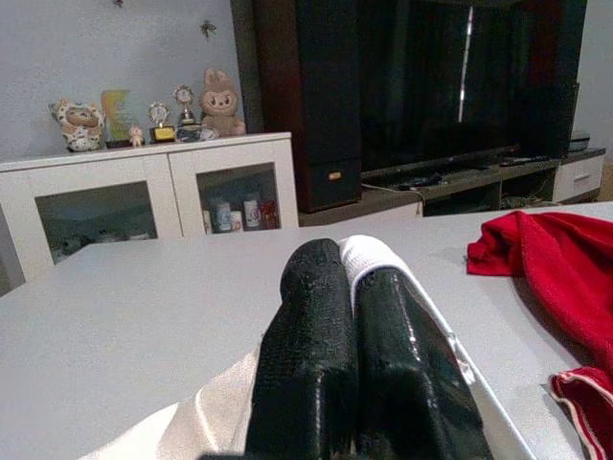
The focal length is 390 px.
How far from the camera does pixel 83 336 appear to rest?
458 mm

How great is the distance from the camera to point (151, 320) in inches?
19.10

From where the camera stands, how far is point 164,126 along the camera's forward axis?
1.347 m

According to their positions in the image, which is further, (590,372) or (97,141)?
(97,141)

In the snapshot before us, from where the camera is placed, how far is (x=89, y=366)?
39.4 cm

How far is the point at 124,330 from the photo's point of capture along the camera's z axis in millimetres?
466

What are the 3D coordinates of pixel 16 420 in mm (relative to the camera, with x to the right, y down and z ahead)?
(-248, 160, 325)

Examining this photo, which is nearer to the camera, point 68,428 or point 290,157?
point 68,428

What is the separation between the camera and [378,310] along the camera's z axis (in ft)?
0.226

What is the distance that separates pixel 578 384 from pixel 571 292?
14.8 centimetres

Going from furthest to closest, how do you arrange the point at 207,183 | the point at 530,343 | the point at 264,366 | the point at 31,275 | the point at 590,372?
the point at 207,183
the point at 31,275
the point at 530,343
the point at 590,372
the point at 264,366

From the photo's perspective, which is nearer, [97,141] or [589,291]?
[589,291]

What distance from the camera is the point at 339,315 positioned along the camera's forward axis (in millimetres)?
67

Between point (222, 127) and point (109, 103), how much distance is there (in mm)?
380

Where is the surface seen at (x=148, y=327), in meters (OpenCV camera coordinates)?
(-0.198, 0.119, 0.468)

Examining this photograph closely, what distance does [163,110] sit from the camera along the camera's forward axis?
134.3 centimetres

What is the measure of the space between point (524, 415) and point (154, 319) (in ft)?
1.337

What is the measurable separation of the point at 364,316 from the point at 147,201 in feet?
3.630

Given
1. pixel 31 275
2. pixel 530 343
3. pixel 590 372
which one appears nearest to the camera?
pixel 590 372

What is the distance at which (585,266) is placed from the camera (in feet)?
1.530

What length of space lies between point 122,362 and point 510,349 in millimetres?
381

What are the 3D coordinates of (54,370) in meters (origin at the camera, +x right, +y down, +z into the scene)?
(-0.263, 0.144, 0.392)
